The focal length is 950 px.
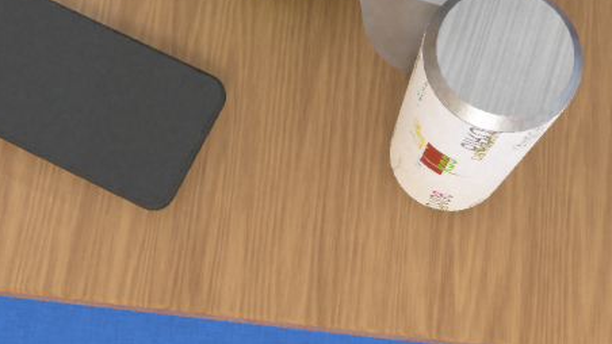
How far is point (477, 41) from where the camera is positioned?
1.013 feet

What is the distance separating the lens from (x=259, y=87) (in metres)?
0.446

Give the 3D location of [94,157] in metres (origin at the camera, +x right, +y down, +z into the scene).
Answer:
(-0.096, -0.007, 0.429)

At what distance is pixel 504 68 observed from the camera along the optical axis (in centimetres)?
30.7

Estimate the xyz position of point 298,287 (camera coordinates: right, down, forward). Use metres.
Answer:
(-0.003, 0.051, 0.423)

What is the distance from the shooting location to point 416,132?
0.356 m

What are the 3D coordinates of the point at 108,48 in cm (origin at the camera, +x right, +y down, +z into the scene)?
(-9.2, -5.8, 44.2)

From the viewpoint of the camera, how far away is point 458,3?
1.024 feet

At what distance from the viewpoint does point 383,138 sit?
440 mm

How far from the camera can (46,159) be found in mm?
431

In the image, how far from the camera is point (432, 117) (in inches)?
12.84

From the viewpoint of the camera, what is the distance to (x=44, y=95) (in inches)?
17.18
